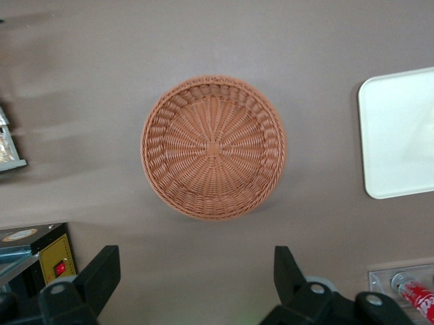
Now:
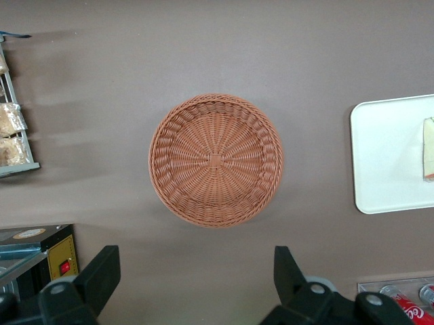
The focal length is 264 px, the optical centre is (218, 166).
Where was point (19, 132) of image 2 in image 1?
[0, 127]
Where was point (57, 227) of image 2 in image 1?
[49, 226]
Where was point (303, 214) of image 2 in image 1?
[309, 201]
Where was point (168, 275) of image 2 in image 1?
[169, 271]
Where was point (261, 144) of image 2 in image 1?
[262, 129]
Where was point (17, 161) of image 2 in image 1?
[1, 159]
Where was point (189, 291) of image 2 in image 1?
[192, 286]
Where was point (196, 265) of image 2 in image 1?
[199, 260]
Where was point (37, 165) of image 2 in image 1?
[24, 162]
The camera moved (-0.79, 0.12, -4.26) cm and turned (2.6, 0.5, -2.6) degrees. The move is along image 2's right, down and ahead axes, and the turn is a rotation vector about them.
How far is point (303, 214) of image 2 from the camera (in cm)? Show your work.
Match in image 1: (309, 201)
Lens distortion: small
Without the rotation = (309, 201) rotated by (-2.6, -0.5, 2.6) degrees = (305, 217)
Disparity in y = 217 - 214 = 3 px, too small to triangulate
Estimated depth ≈ 63.8 cm
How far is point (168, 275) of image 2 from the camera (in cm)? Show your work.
Match in image 1: (169, 271)
Lens distortion: small
Without the rotation = (169, 271) rotated by (-2.6, -0.5, 2.6) degrees = (161, 283)
Disparity in y = 283 - 275 = 8 px, too small to triangulate
Estimated depth ≈ 66.0 cm
